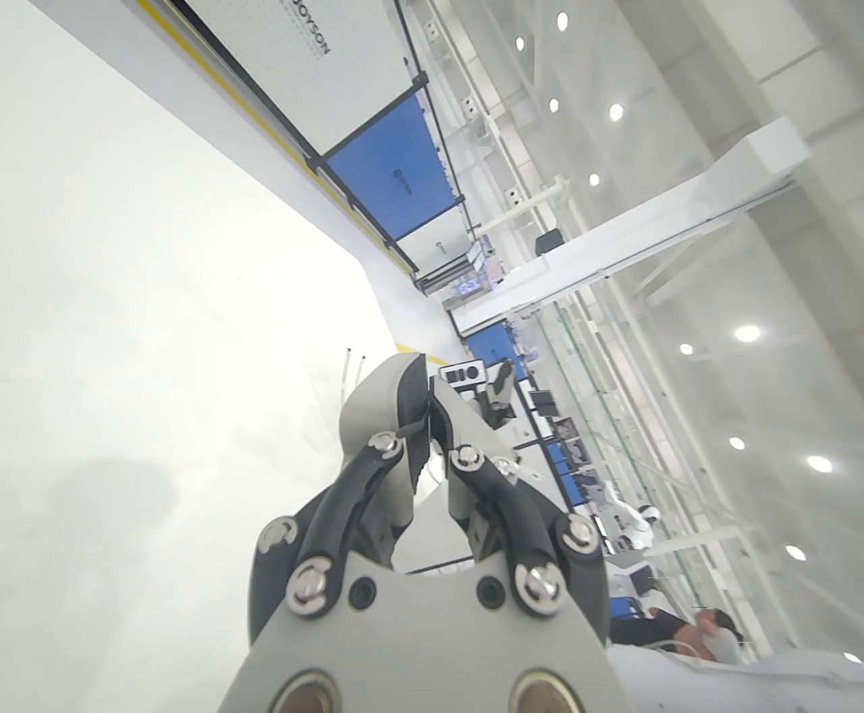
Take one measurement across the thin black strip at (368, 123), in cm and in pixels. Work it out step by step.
Actual span ≈ 84.0 cm
Edge pixels: (326, 160), (426, 75)
Span in pixels = √((426 − 326)² + (160 − 75)²) = 131 px
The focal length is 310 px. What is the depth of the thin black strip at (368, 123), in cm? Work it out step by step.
Distance = focal length × actual span ÷ span in pixels = 310 × 84.0 ÷ 131 = 198.8 cm
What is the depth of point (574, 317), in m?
4.67
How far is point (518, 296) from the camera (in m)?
3.21
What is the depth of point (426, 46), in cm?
420.7
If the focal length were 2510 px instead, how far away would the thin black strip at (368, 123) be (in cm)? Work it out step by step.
Distance = focal length × actual span ÷ span in pixels = 2510 × 84.0 ÷ 131 = 1609.5 cm
